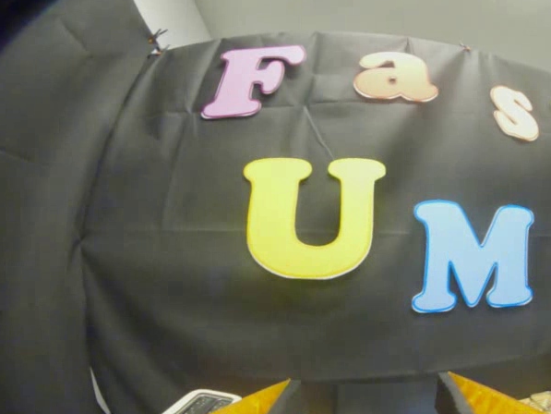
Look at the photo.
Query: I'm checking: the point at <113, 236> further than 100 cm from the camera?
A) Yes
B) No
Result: B
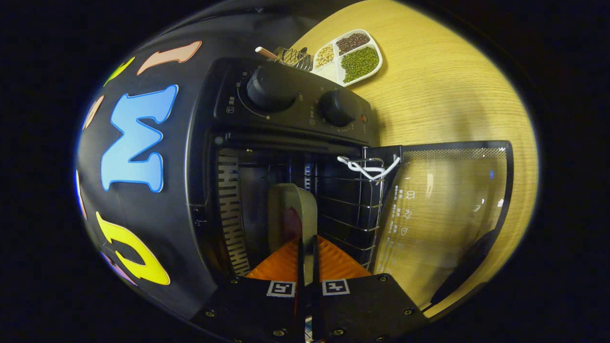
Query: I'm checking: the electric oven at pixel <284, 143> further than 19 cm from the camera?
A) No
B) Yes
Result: A
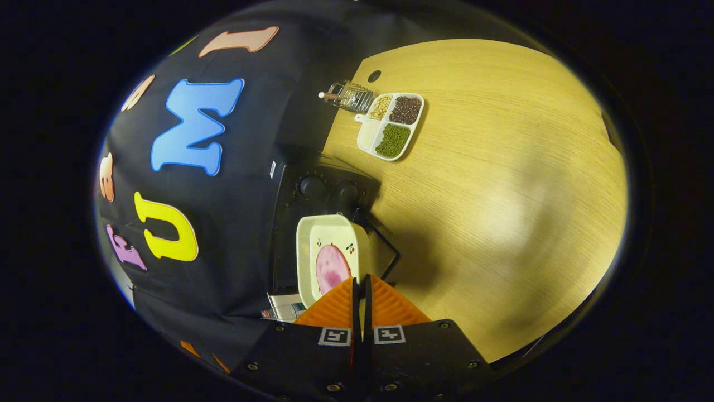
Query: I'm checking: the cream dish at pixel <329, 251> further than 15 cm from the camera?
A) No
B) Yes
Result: B
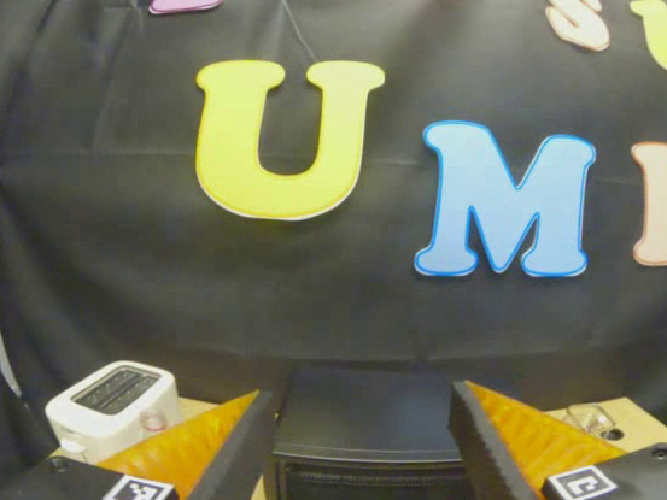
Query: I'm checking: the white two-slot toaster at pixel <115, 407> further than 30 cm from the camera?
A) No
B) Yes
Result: B
